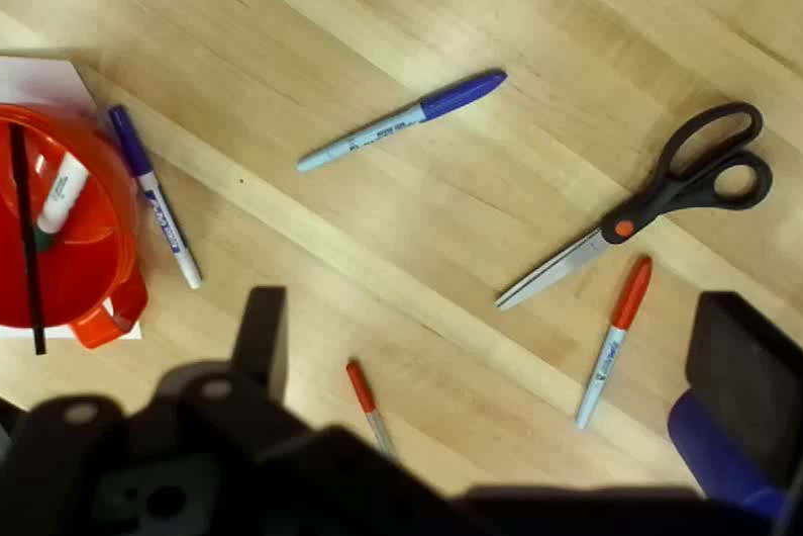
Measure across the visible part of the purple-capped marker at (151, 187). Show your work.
Actual size ≈ 13.5 cm
Edges: (111, 106), (200, 284)
Size in the image = √((200 − 111)² + (284 − 106)²) = 199 px
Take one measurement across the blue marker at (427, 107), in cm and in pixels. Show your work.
Actual size ≈ 14.2 cm
Edges: (297, 165), (506, 73)
Size in the image = √((506 − 297)² + (165 − 73)²) = 228 px
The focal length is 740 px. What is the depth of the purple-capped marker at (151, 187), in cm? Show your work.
Depth = focal length × actual size ÷ size in the image = 740 × 13.5 ÷ 199 = 50.2 cm
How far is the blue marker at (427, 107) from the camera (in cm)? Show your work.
Depth = focal length × actual size ÷ size in the image = 740 × 14.2 ÷ 228 = 46.1 cm
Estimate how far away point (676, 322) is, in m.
0.51
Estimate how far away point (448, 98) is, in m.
0.45
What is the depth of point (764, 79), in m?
0.44
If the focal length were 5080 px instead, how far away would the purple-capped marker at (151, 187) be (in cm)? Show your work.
Depth = focal length × actual size ÷ size in the image = 5080 × 13.5 ÷ 199 = 344.6 cm
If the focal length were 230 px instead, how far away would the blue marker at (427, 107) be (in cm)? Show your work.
Depth = focal length × actual size ÷ size in the image = 230 × 14.2 ÷ 228 = 14.3 cm
